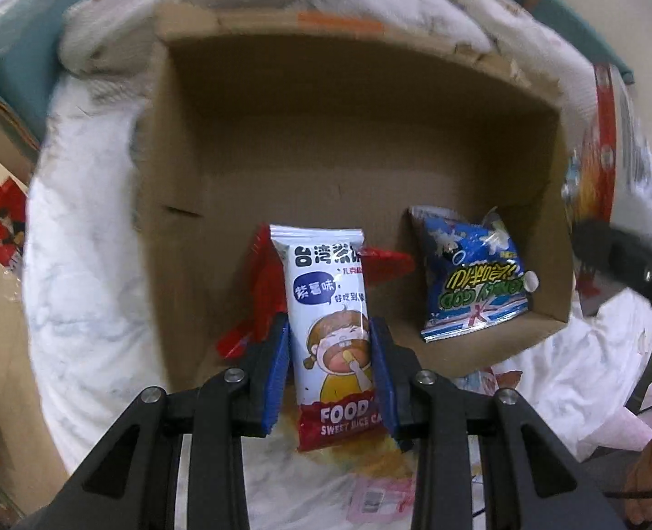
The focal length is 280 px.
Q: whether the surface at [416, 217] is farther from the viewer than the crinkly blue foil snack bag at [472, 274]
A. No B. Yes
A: B.
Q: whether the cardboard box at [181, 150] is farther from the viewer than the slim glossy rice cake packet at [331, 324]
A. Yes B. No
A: A.
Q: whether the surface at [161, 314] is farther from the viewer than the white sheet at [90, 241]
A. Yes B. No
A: B.
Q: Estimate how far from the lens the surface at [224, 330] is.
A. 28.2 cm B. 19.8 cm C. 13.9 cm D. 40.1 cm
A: B.
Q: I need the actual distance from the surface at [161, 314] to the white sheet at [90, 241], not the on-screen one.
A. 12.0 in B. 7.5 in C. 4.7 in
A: B.
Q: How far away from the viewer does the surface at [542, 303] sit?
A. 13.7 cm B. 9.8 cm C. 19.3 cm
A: C.
